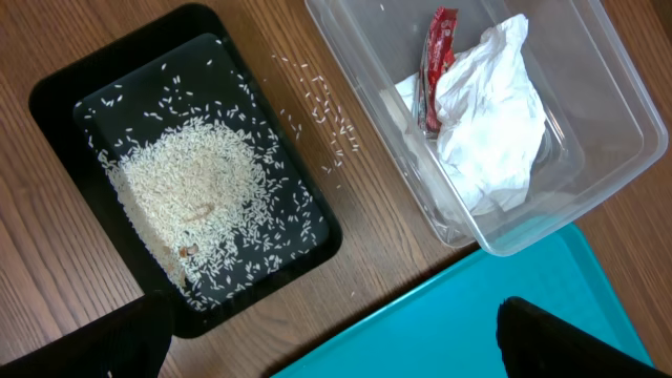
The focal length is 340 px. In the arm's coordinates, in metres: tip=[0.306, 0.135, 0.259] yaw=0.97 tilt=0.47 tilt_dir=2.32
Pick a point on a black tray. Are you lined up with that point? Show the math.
Black tray: at (185, 38)
Going straight down, the gripper lands at: (308, 223)
Gap right in the picture ≈ -0.126 m
Gap up in the picture ≈ 0.185 m
Picture right, in the arm's axes = (cos(yaw), sin(yaw)) = (cos(0.97), sin(0.97)) = (0.565, 0.825)
Picture up, in the arm's axes = (-sin(yaw), cos(yaw)) = (-0.825, 0.565)
Move = gap right × picture right + gap up × picture up = -0.126 × (0.565, 0.825) + 0.185 × (-0.825, 0.565) = (-0.224, 0.001) m
Target = tip + move = (0.306, 0.135) + (-0.224, 0.001) = (0.082, 0.136) m
Length of the move = √((-0.224)² + 0.001²) = 0.224 m
Lined up (within 0.02 m)? 0.224 ≥ 0.02, so no
